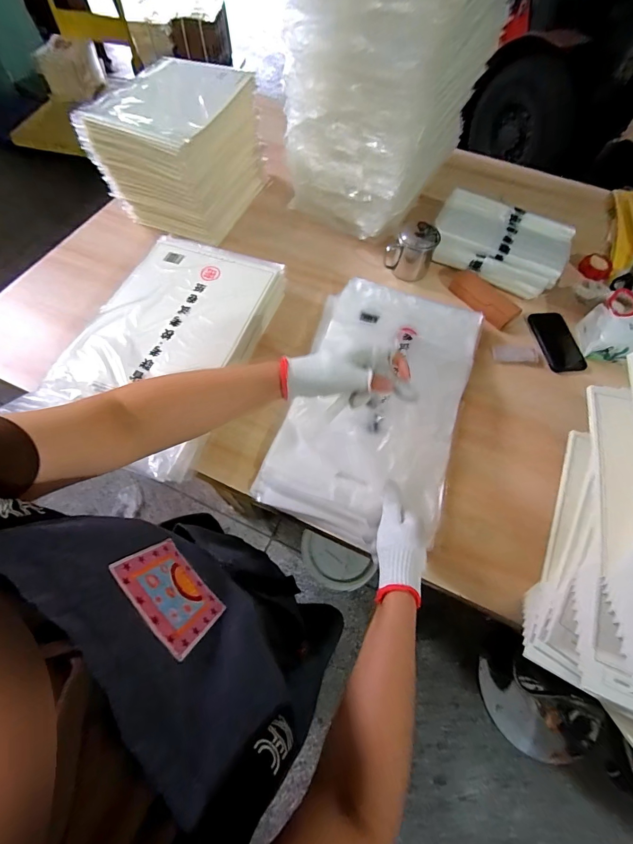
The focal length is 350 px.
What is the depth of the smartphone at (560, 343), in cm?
76.4
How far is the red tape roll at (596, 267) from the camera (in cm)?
83.3
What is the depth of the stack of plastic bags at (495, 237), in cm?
80.9
